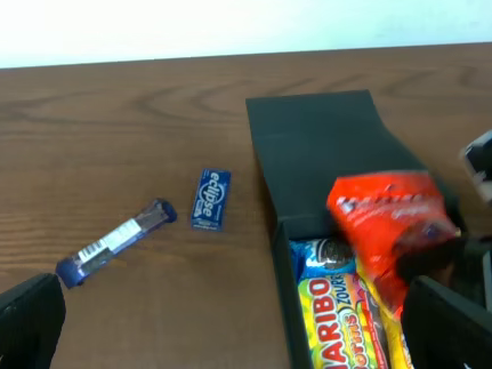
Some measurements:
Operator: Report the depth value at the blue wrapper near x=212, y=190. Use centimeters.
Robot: 46.8 centimeters, roughly.
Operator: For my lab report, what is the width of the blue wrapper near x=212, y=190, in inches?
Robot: The blue wrapper near x=212, y=190: about 1.4 inches.
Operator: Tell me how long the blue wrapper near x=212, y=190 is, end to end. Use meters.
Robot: I'd say 0.080 meters.
